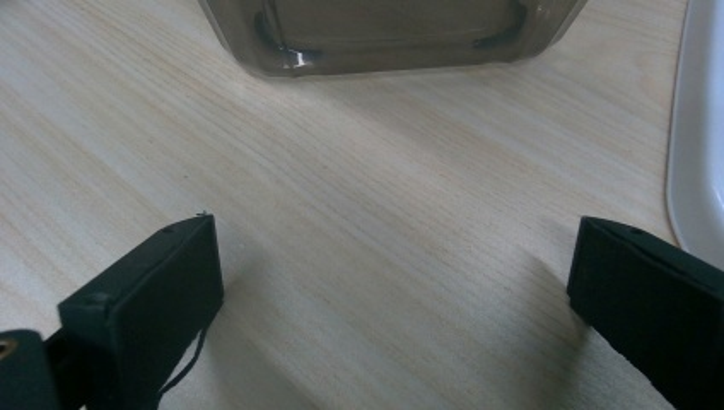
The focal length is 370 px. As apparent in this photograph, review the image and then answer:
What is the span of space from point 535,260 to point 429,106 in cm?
6.0

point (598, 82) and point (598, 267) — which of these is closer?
point (598, 267)

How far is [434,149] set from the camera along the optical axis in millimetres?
119

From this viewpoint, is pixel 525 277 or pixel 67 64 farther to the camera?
pixel 67 64

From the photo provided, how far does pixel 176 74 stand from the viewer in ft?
0.44

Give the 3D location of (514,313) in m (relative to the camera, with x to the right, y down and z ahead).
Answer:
(0.040, 0.028, 0.096)

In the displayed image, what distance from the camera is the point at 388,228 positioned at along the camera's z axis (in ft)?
0.35

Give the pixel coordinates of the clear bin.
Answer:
[385,33]

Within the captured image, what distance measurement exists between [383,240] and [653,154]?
0.302 ft

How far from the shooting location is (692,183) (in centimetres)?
10.5

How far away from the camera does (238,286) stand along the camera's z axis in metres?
0.10

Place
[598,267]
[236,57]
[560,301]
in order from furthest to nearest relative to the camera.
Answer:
[236,57]
[560,301]
[598,267]

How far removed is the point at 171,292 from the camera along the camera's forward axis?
0.07 m

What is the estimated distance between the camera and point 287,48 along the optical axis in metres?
0.13

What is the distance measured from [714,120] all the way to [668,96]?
2.4cm

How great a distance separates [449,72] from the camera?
13.4cm

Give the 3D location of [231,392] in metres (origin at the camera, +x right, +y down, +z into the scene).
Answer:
(-0.031, 0.045, 0.088)

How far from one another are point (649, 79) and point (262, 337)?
15.6cm
